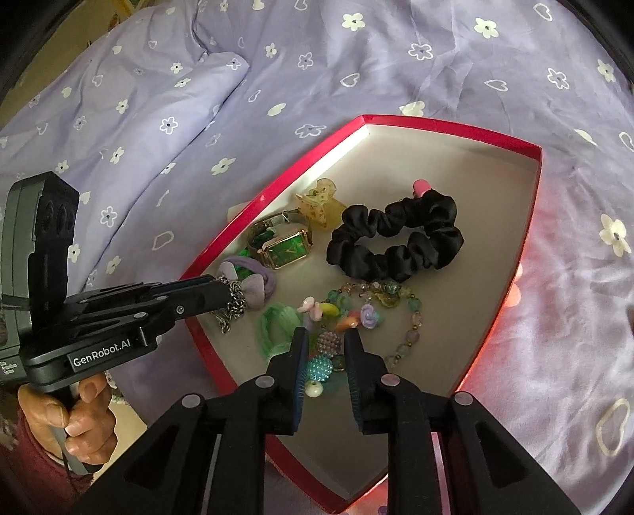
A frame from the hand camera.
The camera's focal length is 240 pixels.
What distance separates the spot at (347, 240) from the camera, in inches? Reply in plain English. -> By my estimate, the spot at (347, 240) is 6.1 inches from the camera.
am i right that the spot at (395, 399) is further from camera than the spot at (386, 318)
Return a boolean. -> false
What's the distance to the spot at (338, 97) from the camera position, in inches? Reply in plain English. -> The spot at (338, 97) is at a depth of 12.5 inches.
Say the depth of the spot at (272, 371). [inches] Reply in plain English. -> The camera sees the spot at (272, 371) at a depth of 3.4 inches.
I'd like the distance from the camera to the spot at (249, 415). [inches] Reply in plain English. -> In this image, the depth of the spot at (249, 415) is roughly 2.4 inches.
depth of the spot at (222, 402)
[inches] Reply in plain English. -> Looking through the camera, the spot at (222, 402) is about 2.8 inches away.
